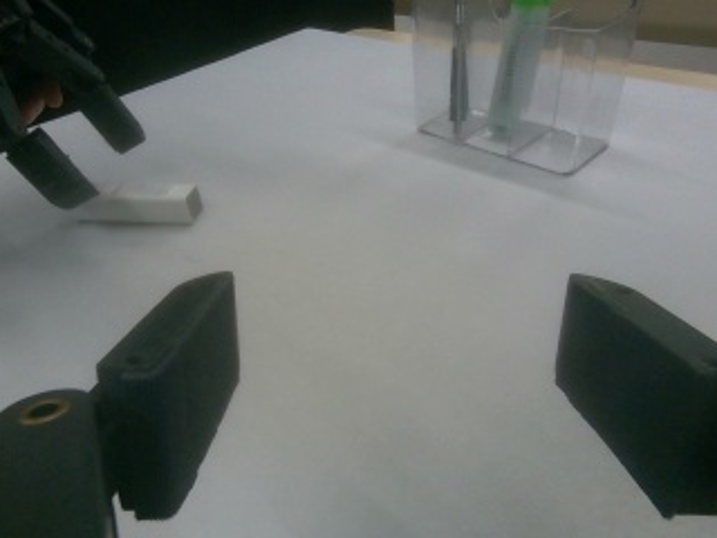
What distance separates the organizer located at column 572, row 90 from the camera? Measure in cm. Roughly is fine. Its depth is about 27 cm.
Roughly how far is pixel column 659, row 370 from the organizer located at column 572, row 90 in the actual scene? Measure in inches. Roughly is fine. Around 10 in.
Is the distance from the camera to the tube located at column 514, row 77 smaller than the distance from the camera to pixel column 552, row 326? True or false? false
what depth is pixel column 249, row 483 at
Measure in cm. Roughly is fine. Maybe 17 cm.
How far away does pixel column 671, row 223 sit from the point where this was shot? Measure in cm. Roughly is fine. 26 cm, roughly.
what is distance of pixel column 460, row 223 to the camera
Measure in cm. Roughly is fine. 28 cm from the camera.
